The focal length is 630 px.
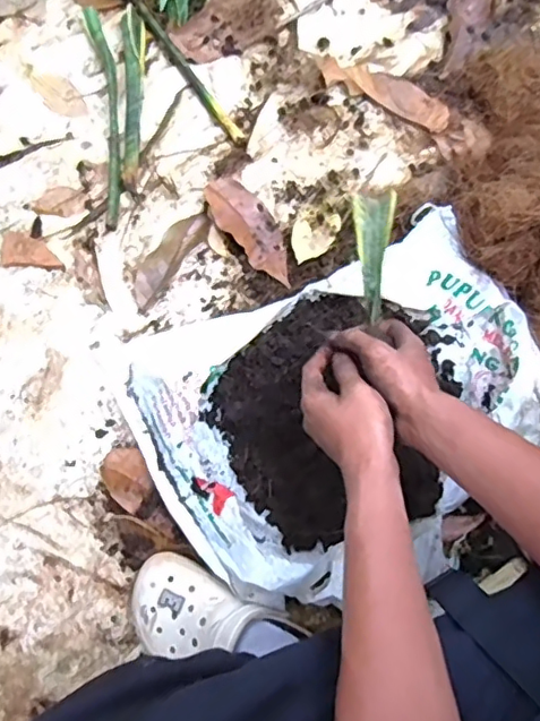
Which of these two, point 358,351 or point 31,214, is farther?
point 31,214

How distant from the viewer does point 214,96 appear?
2.667 feet

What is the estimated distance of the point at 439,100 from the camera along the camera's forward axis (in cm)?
81.2

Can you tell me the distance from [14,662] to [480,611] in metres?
0.49

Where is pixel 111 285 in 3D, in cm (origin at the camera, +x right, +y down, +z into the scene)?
(-18.7, -8.8, 74.5)

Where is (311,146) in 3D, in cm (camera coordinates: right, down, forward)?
(5.3, -26.9, 79.7)

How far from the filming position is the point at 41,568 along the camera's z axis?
0.69 meters

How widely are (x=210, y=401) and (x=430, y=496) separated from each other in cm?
26.7

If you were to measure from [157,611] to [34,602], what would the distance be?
0.15 meters

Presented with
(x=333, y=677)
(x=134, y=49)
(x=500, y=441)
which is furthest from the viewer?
(x=134, y=49)

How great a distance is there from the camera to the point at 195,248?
762 mm

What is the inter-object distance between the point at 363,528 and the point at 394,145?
1.710ft

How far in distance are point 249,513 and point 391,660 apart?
32.0 cm

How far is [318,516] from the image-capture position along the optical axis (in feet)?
2.16

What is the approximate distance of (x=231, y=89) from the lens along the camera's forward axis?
817mm

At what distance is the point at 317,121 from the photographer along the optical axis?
2.629ft

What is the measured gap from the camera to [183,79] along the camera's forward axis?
2.672 feet

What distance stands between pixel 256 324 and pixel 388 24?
461mm

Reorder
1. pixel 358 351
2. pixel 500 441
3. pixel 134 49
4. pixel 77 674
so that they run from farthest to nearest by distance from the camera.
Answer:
pixel 134 49 → pixel 77 674 → pixel 358 351 → pixel 500 441

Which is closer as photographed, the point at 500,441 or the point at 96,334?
the point at 500,441

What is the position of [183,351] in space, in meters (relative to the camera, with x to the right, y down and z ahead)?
(-0.096, -0.010, 0.704)

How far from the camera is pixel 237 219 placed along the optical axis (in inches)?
30.00

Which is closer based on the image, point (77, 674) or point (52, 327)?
point (77, 674)
